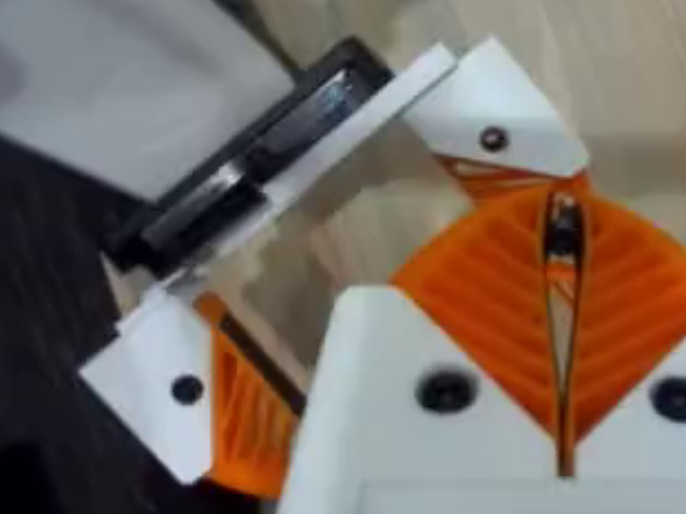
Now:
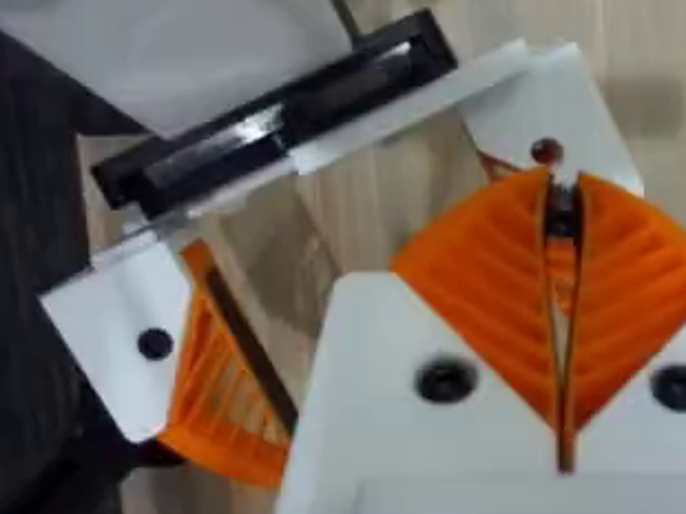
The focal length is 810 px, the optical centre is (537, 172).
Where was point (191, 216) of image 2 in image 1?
[199, 273]
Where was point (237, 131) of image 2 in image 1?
[214, 181]
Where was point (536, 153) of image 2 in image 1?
[487, 145]
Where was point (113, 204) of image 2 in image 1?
[123, 270]
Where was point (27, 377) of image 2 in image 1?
[116, 506]
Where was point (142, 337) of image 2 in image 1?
[175, 386]
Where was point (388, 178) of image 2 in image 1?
[385, 218]
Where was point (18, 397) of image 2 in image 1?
out of view
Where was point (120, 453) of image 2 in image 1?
out of view
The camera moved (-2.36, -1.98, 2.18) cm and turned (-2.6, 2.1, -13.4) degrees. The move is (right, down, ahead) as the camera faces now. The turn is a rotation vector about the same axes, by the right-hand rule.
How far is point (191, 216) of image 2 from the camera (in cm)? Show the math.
Same point in image 1: (199, 273)
Lens distortion: small
With the camera's turn undone = (199, 273) rotated by (2.6, -2.1, 13.4) degrees = (154, 152)
Shift in y = 152 - 216 = -64 px
Pixels from centre = 152 - 172 = -20 px
Depth = (focal length * move down - pixels from centre * move ahead) / shift = (810 * (-1.98) - (-20) * 2.18) / (-64) = (-1603.8 - (-43.6)) / (-64) = -1560.2 / (-64) = 24.4 cm
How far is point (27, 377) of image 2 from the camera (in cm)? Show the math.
Same point in image 1: (116, 506)
Lens distortion: small
With the camera's turn undone = (116, 506) rotated by (2.6, -2.1, 13.4) degrees = (22, 361)
Shift in y = 361 - 377 = -16 px
Pixels from centre = 361 - 172 = 189 px
Depth = (focal length * move down - pixels from centre * move ahead) / shift = (810 * (-1.98) - 189 * 2.18) / (-16) = (-1603.8 - 412.02) / (-16) = -2015.82 / (-16) = 126.0 cm
